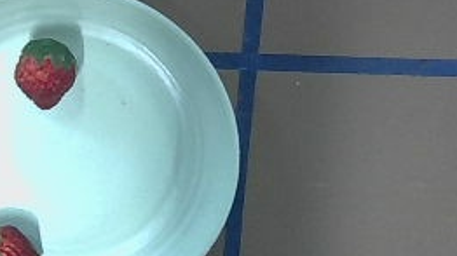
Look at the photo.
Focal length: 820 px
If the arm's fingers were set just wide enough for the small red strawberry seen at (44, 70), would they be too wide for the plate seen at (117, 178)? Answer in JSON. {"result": "no"}
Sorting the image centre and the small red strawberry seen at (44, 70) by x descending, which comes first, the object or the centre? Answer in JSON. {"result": "the centre"}
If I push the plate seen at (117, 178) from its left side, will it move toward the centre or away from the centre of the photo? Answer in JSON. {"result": "toward the centre"}
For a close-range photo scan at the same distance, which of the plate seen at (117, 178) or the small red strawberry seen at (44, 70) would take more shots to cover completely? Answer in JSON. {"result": "the plate"}
